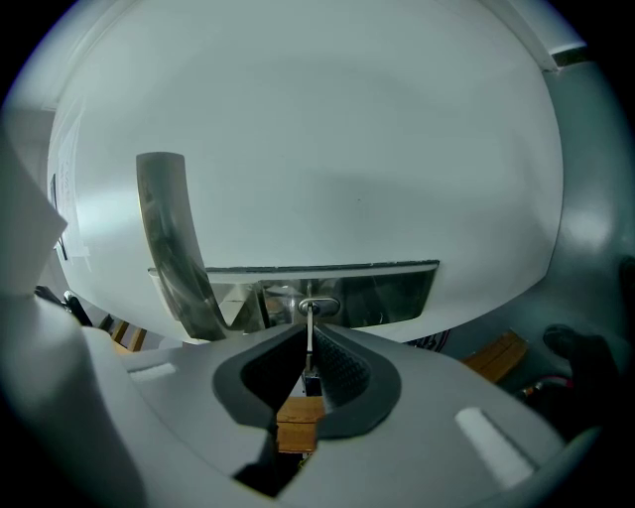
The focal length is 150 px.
Q: How far are pixel column 226, row 232 and pixel column 393, row 159 from each other? Report lengths in millimetres. Roughly is fine. Reply in plain English.
A: Somewhere around 148 mm.
Q: From the camera's viewpoint, is pixel column 254, row 280 closer in than pixel column 249, row 187? True or false?
A: False.
Q: Are the camera and pixel column 267, row 291 less than 62 mm apart? True or false?
A: False.
Q: How far away does pixel column 393, row 159 sit from the point where this was shot? Report lengths in millimetres. Roughly is fine. Reply in plain English.
A: I'd say 100 mm.
